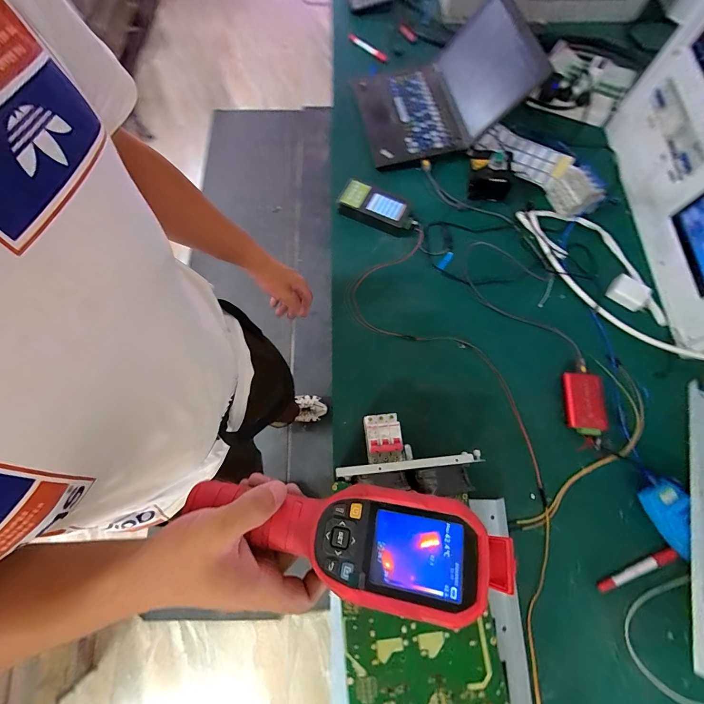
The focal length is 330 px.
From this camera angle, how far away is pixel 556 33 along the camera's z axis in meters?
0.914

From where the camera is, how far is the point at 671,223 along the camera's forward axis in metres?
0.644

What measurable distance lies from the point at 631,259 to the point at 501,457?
51.4cm

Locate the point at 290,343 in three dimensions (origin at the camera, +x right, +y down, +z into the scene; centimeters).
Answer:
(-27.8, -4.0, 148.8)

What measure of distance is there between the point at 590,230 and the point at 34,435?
929mm

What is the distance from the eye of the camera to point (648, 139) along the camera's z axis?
0.705 metres

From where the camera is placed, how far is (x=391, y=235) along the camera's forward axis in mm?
711

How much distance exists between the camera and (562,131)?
837 millimetres

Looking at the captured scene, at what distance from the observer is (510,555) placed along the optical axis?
0.778 feet

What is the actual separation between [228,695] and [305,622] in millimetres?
368

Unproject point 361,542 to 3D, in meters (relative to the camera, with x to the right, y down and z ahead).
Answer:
(0.007, 0.133, 0.229)

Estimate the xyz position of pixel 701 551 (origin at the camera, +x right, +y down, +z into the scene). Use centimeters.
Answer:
(52.3, 29.7, 48.8)

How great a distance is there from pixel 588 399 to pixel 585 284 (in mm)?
246

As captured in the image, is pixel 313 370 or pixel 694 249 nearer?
pixel 694 249

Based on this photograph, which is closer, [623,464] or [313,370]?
[623,464]

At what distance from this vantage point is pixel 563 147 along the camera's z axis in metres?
0.784

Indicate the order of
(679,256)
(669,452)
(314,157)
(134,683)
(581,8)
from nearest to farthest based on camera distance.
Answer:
(669,452) → (679,256) → (581,8) → (134,683) → (314,157)

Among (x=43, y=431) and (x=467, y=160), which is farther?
(x=467, y=160)

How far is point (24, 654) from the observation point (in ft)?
0.732

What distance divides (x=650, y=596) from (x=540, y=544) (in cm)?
16.9

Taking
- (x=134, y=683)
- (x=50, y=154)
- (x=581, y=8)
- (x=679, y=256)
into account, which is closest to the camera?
(x=50, y=154)

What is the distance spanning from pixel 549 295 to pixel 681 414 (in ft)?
0.970

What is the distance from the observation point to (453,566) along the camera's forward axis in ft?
0.710
